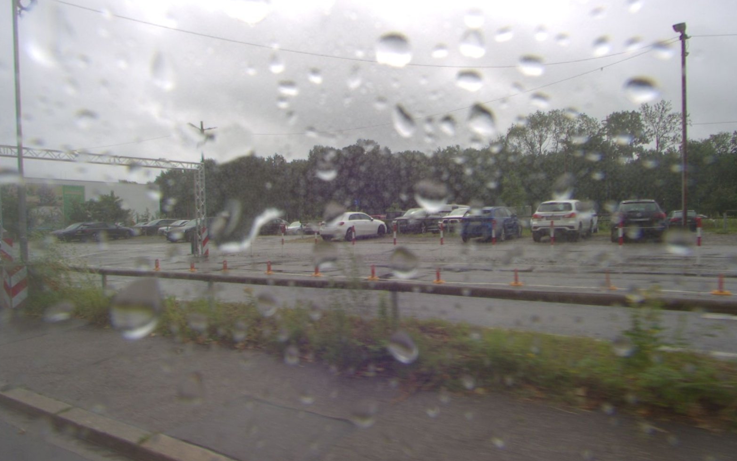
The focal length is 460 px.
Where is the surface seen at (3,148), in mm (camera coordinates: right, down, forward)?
(-9865, -2124, 12484)

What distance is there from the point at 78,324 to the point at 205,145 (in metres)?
29.8

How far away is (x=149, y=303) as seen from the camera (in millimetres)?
7872

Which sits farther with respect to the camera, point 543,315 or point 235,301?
point 235,301

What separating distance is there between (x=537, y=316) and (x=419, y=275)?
4.44 metres

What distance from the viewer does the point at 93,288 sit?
7.03 metres

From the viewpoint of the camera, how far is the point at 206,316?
6003 millimetres

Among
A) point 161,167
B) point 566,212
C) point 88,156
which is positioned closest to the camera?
point 88,156

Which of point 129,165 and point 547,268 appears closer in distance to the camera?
point 547,268

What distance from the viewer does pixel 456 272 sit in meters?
10.9

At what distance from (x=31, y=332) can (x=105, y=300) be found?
3.34 feet

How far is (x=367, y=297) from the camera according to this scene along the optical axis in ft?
15.0

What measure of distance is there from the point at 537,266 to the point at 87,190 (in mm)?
75695

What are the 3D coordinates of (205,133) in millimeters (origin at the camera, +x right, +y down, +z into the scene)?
(-12375, -7023, 35092)

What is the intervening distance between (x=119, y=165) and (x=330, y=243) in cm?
995

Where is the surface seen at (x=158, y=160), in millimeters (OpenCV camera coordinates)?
(-7383, -2351, 16249)

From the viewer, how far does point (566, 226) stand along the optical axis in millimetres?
17564

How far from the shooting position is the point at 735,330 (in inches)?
201

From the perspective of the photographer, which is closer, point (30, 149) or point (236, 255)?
point (30, 149)

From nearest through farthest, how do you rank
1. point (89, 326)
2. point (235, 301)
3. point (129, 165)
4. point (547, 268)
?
point (89, 326)
point (235, 301)
point (547, 268)
point (129, 165)

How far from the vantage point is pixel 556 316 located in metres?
6.12

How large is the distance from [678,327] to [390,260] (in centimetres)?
915

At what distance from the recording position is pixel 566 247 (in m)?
15.6
